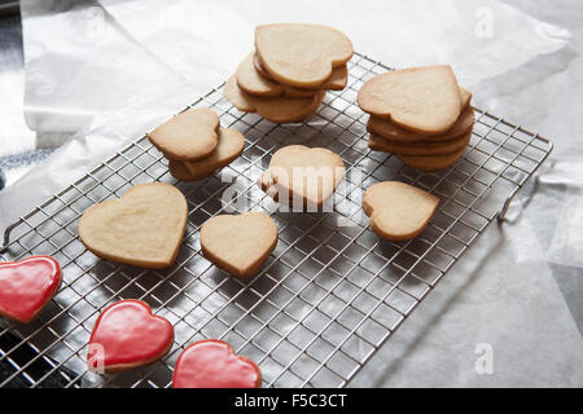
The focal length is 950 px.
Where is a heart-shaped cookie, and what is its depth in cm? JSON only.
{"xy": [137, 227], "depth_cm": 70.3}
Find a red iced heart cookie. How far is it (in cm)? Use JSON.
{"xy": [214, 368], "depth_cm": 63.3}
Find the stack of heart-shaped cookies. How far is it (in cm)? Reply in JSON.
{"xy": [289, 71], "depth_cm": 77.3}
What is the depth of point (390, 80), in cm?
78.4
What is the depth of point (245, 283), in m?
0.703
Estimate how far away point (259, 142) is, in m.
0.815
